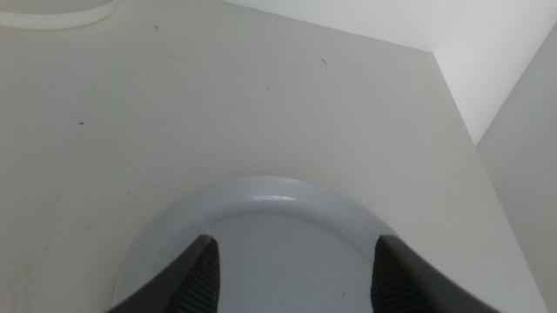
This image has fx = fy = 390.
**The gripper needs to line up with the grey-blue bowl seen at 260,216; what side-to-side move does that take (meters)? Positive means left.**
0.020

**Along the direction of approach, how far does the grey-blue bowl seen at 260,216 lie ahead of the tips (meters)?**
0.149

